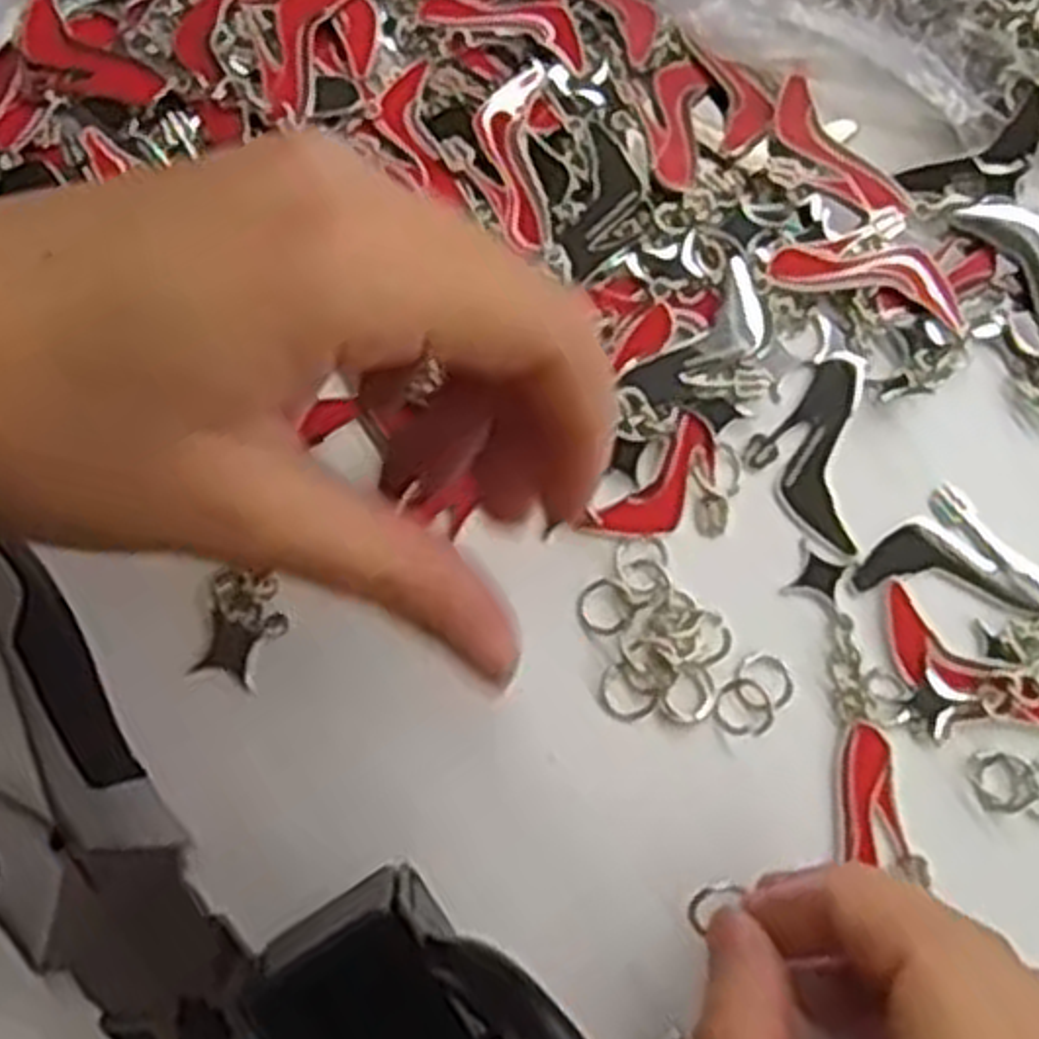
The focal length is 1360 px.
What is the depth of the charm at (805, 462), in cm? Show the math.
Endpoints: (834, 354), (827, 563)
True span ≈ 4.9 cm
Span in the image = sqrt((834 - 827)^2 + (563 - 354)^2) = 209 px
Depth = focal length * true span / span in the image = 1360 * 4.9 / 209 = 31.9 cm
